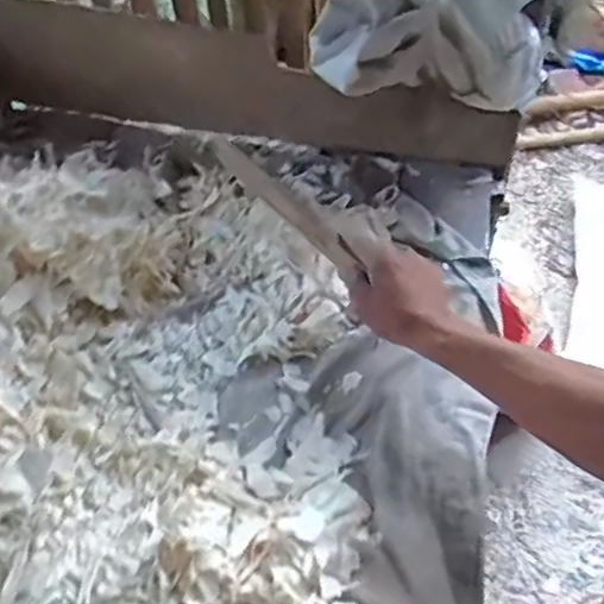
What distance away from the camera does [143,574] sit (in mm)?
526

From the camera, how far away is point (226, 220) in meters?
0.816

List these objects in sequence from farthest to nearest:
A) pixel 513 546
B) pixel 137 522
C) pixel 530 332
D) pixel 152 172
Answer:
pixel 513 546, pixel 530 332, pixel 152 172, pixel 137 522

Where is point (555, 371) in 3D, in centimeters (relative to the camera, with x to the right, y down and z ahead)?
(18.8, 5.1, 49.2)

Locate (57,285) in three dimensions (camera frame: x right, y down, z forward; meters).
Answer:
(-0.259, -0.017, 0.721)

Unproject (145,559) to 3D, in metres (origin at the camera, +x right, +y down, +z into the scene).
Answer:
(-0.121, 0.200, 0.529)

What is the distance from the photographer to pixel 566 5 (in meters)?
2.016

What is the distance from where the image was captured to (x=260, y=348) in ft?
2.224

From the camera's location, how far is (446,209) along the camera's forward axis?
77.2 centimetres

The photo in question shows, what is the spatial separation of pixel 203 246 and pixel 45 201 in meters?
0.182

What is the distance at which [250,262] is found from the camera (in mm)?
761

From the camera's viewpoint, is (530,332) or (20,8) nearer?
(20,8)

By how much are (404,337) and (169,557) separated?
0.261 meters

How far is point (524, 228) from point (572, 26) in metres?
0.746

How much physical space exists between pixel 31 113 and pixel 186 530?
0.707 metres

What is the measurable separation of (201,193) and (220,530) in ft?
1.421

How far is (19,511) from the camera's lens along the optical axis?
0.564m

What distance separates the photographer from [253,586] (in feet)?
1.735

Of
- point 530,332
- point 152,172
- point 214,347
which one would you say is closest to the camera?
point 214,347

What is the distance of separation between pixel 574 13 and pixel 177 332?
1.846m

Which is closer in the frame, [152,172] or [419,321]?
[419,321]

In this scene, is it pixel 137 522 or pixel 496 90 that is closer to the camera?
pixel 137 522

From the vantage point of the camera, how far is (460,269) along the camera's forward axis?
720 mm
